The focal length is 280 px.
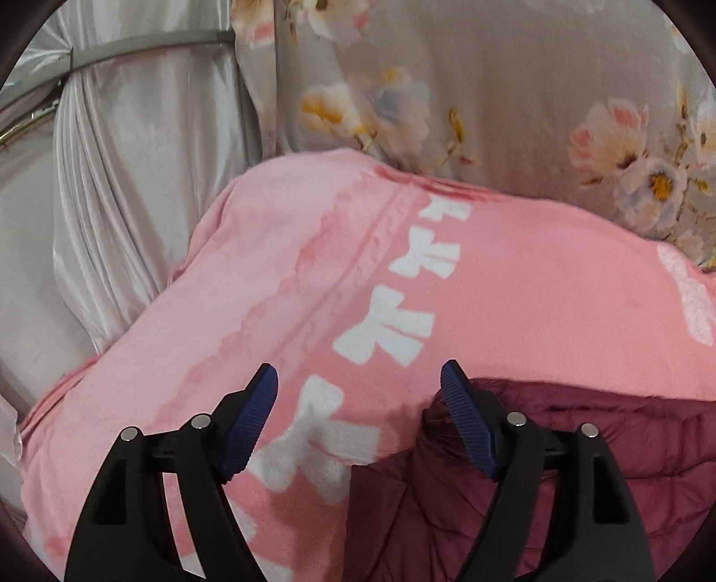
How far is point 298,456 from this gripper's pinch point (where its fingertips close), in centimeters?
13.2

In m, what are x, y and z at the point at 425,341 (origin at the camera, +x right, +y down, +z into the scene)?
(0.073, 0.056, 0.287)

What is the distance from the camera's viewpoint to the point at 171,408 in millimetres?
227

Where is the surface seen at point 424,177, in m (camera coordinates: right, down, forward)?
(0.141, -0.238, 0.540)

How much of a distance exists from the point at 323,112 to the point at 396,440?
22.88 inches

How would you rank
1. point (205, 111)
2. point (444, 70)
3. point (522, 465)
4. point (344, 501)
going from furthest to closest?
point (205, 111), point (444, 70), point (344, 501), point (522, 465)

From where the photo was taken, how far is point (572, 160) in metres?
0.35

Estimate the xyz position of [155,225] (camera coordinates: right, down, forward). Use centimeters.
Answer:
(-34.8, -10.9, 37.1)

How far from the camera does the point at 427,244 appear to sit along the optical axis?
414 mm

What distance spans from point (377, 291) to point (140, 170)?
42.3cm

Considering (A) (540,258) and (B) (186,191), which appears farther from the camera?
(B) (186,191)

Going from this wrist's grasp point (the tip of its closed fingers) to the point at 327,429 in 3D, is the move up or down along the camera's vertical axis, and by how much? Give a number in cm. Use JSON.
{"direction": "down", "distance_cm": 8.5}

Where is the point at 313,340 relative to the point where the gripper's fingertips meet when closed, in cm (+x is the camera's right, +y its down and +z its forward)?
(-4.9, 2.1, 16.8)

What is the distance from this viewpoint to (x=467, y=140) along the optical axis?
1.434 ft

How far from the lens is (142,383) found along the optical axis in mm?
249

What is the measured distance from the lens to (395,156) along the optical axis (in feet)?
1.75

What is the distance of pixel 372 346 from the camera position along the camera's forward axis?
285 mm

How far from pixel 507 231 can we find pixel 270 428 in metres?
0.45

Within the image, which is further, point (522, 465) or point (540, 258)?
point (540, 258)

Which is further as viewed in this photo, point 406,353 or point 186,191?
point 186,191

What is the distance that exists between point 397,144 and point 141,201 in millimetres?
496

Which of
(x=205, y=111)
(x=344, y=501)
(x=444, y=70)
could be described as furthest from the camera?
(x=205, y=111)

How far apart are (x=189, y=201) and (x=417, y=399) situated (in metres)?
0.50

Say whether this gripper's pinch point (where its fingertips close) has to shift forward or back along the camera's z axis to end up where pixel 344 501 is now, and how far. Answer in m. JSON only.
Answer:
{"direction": "forward", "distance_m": 0.034}

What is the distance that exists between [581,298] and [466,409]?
356mm

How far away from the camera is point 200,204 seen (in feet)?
1.51

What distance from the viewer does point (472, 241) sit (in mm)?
411
